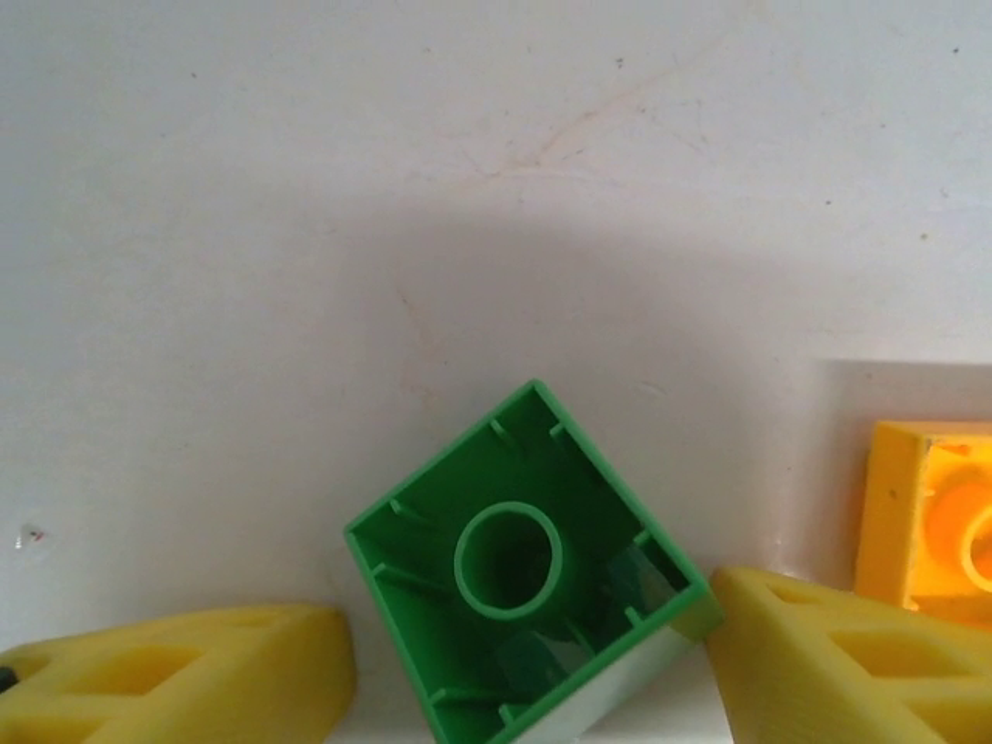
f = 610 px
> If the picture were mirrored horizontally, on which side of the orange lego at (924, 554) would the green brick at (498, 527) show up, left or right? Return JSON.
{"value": "right"}
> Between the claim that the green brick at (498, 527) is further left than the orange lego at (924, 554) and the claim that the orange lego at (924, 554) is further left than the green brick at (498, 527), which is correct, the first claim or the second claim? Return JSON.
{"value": "the first claim"}
